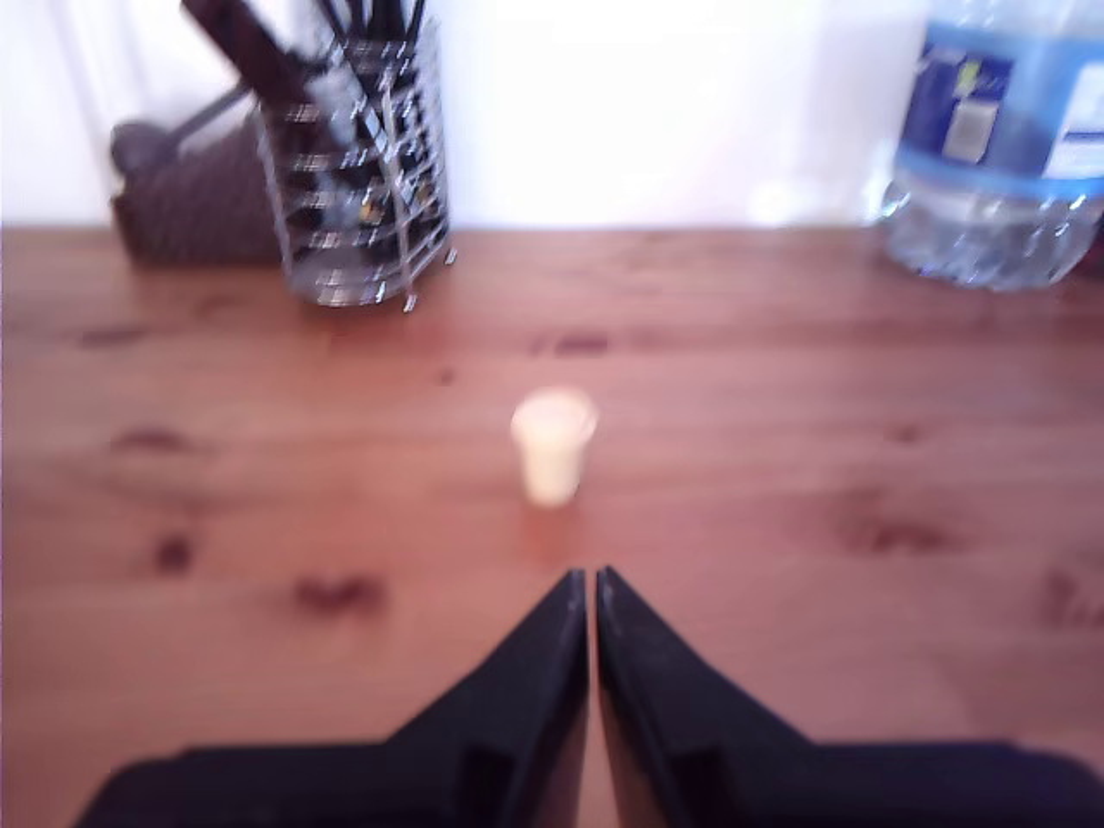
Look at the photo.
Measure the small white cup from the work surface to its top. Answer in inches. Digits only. 1.7
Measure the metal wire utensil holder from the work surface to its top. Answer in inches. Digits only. 5.9
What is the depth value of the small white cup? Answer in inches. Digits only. 13.1
